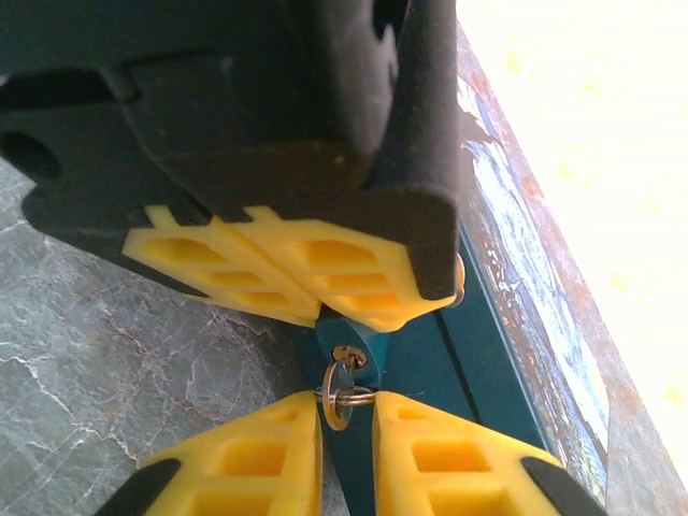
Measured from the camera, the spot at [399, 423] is 8 cm away.
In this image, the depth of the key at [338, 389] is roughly 9 cm.
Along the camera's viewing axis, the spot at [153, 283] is 15 cm out.
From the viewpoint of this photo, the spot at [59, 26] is 3 cm away.
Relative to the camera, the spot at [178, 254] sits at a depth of 6 cm.
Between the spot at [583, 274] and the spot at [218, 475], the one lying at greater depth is the spot at [583, 274].
